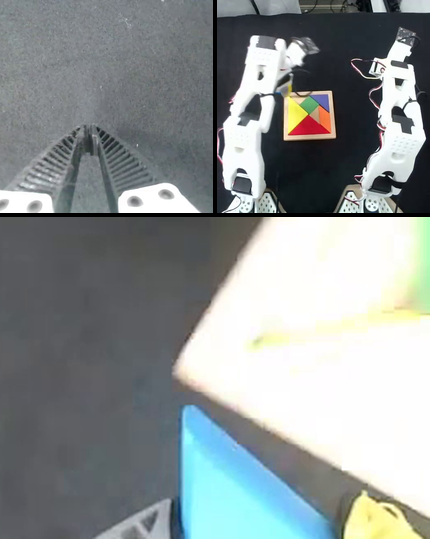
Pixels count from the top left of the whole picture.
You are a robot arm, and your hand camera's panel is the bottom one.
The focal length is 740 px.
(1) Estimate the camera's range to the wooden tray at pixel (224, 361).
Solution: 159 millimeters.
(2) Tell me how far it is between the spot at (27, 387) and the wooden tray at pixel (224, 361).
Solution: 45 millimeters.
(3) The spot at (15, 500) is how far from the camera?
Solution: 177 millimeters.
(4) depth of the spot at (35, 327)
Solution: 159 millimeters.
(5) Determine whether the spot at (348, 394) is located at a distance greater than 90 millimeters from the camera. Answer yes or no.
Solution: Yes.
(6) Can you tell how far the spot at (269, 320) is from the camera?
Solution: 154 millimeters.
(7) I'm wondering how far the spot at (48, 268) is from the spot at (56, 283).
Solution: 3 millimeters.
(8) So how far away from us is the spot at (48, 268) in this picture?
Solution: 154 millimeters.
